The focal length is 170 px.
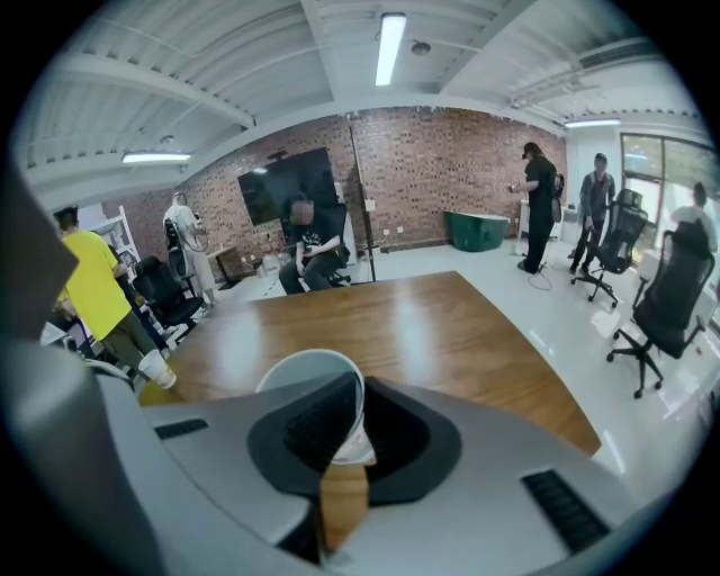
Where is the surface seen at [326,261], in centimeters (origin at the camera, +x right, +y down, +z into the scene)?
(-29.7, -23.2, 162.3)

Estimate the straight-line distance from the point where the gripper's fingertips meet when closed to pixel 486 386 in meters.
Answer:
0.269

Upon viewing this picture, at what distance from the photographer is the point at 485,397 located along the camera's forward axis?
201 millimetres

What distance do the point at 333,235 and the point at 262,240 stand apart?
5.684ft

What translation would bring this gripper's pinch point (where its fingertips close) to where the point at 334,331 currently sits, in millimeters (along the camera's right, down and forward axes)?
(-48, 58, 296)

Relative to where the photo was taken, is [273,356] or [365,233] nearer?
[273,356]

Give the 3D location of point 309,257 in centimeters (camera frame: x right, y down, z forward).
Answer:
(-46.9, -28.2, 163.6)

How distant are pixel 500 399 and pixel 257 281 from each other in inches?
139.04

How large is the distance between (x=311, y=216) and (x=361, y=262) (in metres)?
1.476

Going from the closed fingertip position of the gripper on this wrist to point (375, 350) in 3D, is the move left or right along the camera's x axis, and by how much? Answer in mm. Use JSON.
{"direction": "right", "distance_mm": 43}

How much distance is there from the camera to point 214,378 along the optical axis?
0.302 m

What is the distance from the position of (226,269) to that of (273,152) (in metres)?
2.605

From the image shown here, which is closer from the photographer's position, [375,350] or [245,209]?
[375,350]

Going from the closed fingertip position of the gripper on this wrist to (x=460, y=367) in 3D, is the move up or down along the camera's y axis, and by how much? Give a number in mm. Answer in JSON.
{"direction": "down", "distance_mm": 93}

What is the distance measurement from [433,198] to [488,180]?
123.4cm

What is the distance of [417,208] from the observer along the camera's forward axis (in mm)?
2721

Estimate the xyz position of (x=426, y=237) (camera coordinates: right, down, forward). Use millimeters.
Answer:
(1279, -878, 2951)

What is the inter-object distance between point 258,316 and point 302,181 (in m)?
1.966

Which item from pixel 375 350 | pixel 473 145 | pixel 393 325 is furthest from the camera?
pixel 473 145

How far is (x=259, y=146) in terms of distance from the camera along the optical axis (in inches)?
87.03

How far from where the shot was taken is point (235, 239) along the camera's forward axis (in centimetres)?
296.0

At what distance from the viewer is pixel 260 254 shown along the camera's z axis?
3.112 m

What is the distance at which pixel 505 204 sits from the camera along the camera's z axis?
2.579 m

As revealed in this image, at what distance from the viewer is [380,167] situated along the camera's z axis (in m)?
2.429

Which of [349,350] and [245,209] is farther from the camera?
[245,209]

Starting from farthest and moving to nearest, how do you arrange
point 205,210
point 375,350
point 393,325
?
point 205,210, point 393,325, point 375,350

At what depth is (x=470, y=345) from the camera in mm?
293
